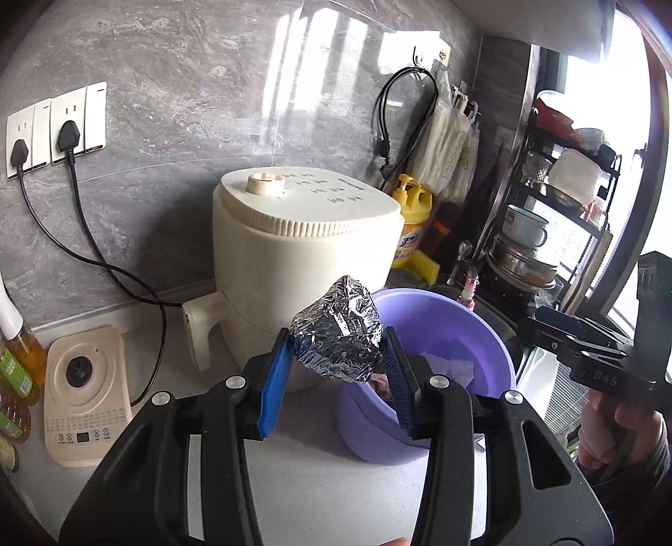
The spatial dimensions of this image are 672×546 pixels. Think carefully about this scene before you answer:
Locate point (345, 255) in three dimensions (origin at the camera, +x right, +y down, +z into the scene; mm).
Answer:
(8, -12, 226)

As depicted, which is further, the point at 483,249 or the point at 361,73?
the point at 483,249

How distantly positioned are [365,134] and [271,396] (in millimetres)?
493

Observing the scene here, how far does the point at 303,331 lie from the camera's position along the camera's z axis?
0.119 meters

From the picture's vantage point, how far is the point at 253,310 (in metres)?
0.245

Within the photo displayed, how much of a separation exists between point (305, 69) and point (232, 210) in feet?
0.903

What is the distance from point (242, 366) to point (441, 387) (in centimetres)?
31.5

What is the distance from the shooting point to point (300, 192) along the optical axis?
25.6 cm

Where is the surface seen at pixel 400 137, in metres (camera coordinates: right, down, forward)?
(0.145, -0.294, 0.512)

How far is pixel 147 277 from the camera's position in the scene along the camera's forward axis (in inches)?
13.16

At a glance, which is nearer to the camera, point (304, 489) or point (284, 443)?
point (304, 489)

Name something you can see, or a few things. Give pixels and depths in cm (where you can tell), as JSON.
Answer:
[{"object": "sockets", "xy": [54, 122]}, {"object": "foil wad", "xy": [338, 332], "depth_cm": 11.4}, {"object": "pale grey tabletop", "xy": [336, 483], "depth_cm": 23.0}]

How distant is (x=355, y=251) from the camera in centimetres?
23.3

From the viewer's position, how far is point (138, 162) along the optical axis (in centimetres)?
24.4

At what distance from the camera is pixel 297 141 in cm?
38.4

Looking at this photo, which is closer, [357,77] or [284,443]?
[284,443]

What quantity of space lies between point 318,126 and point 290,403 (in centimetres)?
43.2

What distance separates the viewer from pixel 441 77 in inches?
17.61
